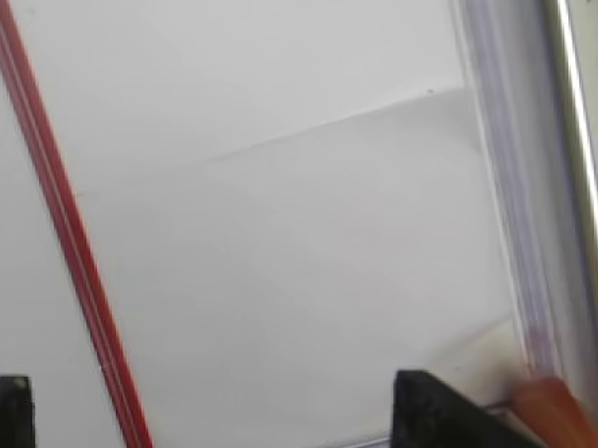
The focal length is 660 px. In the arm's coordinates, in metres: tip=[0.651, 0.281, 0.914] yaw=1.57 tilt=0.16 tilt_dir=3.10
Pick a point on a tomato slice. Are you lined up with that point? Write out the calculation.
Tomato slice: pixel (544, 402)
Where the gripper would land: (205, 263)
Error right in the picture: about 0.114 m
Error up in the picture: about -0.041 m
Picture right, in the arm's axes = (cos(yaw), sin(yaw)) = (cos(1.57), sin(1.57)) = (0.001, 1.000)
Picture up, in the arm's axes = (-sin(yaw), cos(yaw)) = (-1.000, 0.001)
Move = error right * picture right + error up * picture up = 0.114 * (0.001, 1.000) + (-0.041) * (-1.000, 0.001) = (0.041, 0.114) m
Target = tip + move = (0.651, 0.281) + (0.041, 0.114) = (0.692, 0.395) m
Length of the move = sqrt(0.041^2 + 0.114^2) = 0.121 m
Lined up (within 0.02 m)? 0.121 >= 0.02, so no
